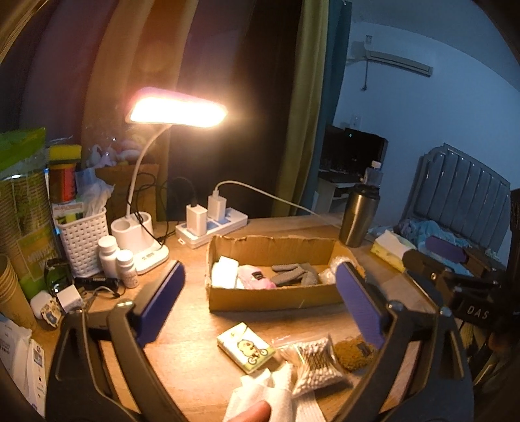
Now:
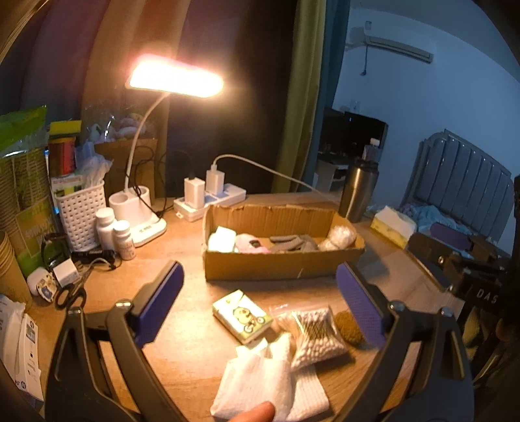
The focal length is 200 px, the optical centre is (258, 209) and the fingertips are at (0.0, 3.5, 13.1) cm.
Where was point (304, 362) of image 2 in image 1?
[305, 390]
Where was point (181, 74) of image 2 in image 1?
[184, 107]
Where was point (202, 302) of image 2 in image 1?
[207, 332]
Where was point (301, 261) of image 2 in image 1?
[302, 293]
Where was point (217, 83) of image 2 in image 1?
[219, 113]
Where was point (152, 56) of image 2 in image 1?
[153, 89]
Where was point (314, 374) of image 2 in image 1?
[314, 400]
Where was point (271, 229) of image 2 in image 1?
[273, 258]
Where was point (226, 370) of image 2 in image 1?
[231, 399]
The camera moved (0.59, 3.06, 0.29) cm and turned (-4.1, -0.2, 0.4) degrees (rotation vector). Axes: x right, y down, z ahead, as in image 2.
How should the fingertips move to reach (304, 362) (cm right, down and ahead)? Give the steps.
Same point in image 1: (305, 390)
Lens distortion: too large to triangulate
Depth by eye ~ 16.6 cm
Right of the camera ~ 5.0 cm
Down from the camera ~ 16.7 cm
From the fingertips = (right, down, depth) - fingertips = (5.0, 16.7, 16.6) - (0.0, 3.5, 13.1) = (5.0, 13.2, 3.5) cm
Would the fingertips close on that exact spot? no
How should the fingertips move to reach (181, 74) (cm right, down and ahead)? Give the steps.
Same point in image 1: (184, 107)
Lens distortion: too large to triangulate
Depth by eye ~ 18.8 cm
Right of the camera ~ -9.3 cm
Down from the camera ~ -16.4 cm
From the fingertips = (right, down, depth) - fingertips = (-9.3, -16.4, 18.8) - (0.0, 3.5, 13.1) = (-9.3, -19.9, 5.7) cm
Would the fingertips close on that exact spot? no
